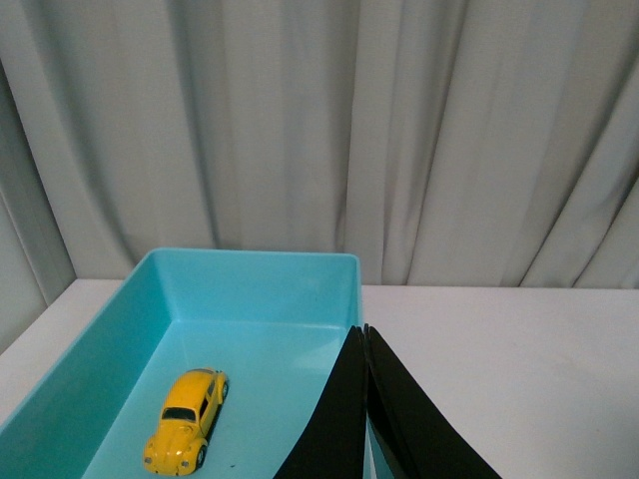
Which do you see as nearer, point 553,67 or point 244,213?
point 553,67

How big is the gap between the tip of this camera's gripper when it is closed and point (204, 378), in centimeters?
30.3

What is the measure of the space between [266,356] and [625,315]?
0.464 metres

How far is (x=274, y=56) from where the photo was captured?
0.399 m

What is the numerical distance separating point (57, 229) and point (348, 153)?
0.395 m

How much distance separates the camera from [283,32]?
0.389 meters

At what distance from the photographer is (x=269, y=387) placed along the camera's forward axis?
0.406 metres

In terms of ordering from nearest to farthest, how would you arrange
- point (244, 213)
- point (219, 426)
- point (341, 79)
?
1. point (219, 426)
2. point (341, 79)
3. point (244, 213)

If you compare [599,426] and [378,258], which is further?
[378,258]

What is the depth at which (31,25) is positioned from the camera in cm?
37.9

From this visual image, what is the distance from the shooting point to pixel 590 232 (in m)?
0.510

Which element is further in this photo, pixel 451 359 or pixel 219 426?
pixel 451 359

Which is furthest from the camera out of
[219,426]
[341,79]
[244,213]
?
[244,213]

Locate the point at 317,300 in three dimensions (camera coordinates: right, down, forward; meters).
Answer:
(-0.003, 0.065, 0.470)

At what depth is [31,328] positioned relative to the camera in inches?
18.99

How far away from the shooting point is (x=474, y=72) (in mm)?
398

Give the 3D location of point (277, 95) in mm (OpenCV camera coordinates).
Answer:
(-45, -158, 419)

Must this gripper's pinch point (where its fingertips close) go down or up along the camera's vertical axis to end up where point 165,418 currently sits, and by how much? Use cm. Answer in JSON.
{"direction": "down", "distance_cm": 12.5}

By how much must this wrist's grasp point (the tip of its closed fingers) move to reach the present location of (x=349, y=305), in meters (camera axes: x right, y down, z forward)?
(0.026, 0.048, 0.357)

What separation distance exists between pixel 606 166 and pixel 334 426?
516mm

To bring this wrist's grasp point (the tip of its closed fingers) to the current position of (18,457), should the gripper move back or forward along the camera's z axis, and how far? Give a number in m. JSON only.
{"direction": "forward", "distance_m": 0.164}

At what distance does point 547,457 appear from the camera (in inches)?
13.89

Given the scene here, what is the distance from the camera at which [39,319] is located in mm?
496

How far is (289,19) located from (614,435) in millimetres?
503

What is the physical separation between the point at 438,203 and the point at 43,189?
49.0cm

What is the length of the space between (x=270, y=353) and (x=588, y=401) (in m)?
0.335

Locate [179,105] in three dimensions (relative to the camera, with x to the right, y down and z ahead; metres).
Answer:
(-0.148, -0.148, 0.419)
